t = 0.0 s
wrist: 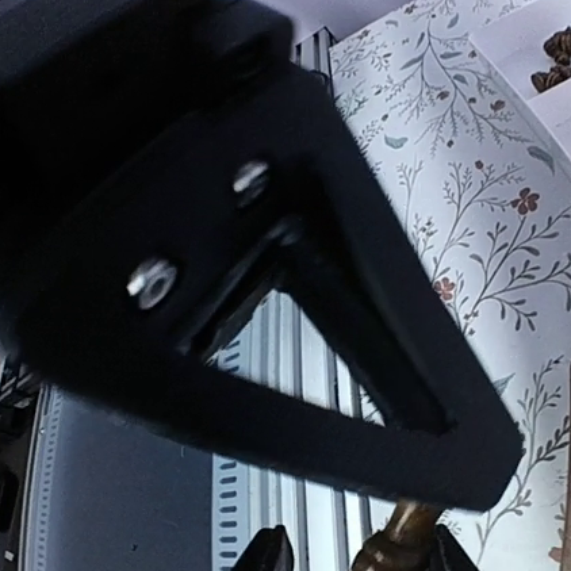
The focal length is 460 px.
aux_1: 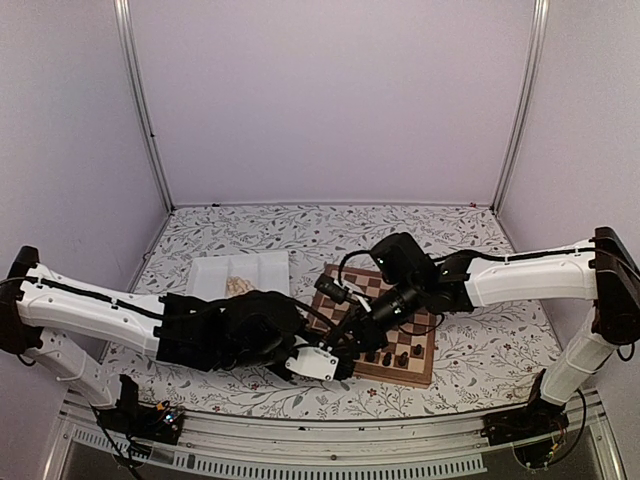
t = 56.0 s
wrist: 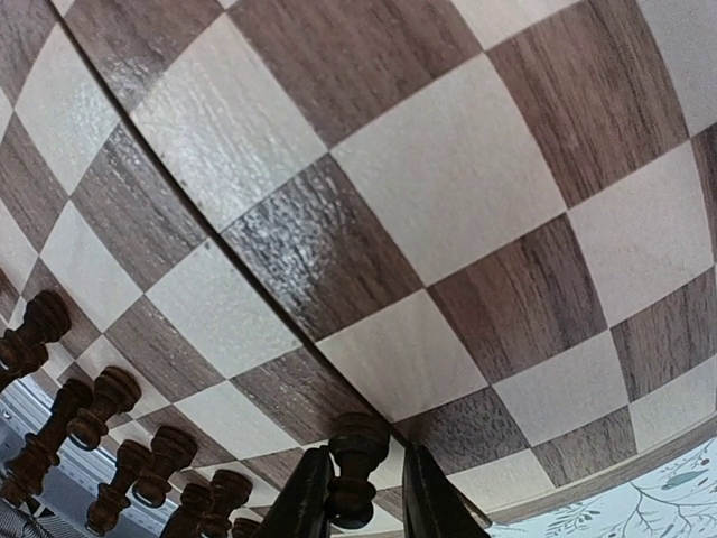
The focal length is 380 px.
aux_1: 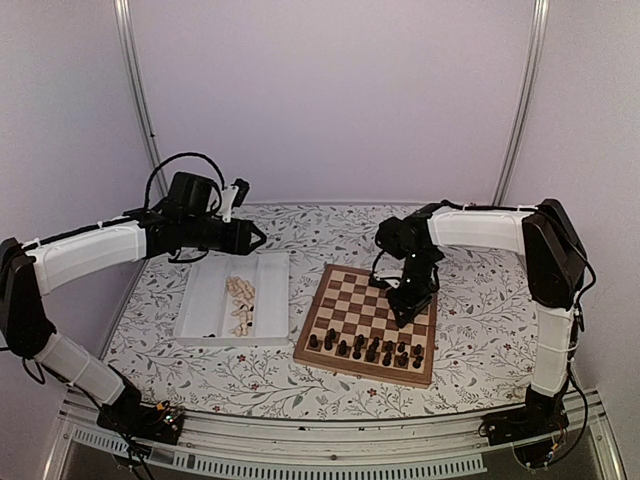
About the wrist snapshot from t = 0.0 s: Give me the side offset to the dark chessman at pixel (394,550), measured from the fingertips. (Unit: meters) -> Roughly 0.008m to the right.
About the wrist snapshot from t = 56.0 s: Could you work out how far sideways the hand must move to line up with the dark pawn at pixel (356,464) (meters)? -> Approximately 0.002m to the left.
